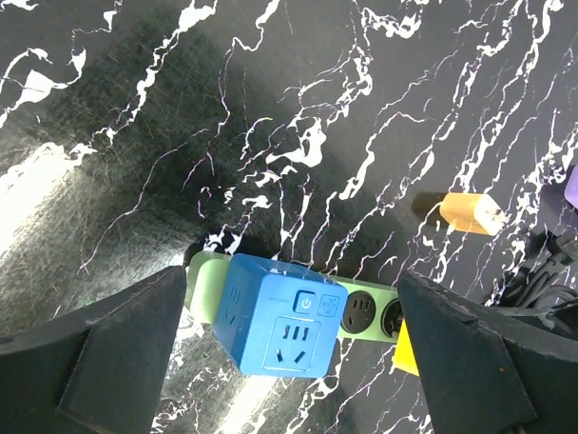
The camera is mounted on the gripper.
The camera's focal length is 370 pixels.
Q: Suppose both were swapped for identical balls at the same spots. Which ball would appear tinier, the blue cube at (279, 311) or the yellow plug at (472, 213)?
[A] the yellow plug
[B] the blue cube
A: A
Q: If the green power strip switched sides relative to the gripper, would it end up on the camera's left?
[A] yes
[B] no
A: B
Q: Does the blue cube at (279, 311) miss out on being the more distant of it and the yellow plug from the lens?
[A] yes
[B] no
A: A
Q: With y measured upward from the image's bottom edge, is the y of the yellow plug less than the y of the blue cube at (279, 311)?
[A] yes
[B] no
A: B
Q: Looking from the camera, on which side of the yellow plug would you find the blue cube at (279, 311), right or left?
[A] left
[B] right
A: A
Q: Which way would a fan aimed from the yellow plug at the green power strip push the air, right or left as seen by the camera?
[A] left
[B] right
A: A
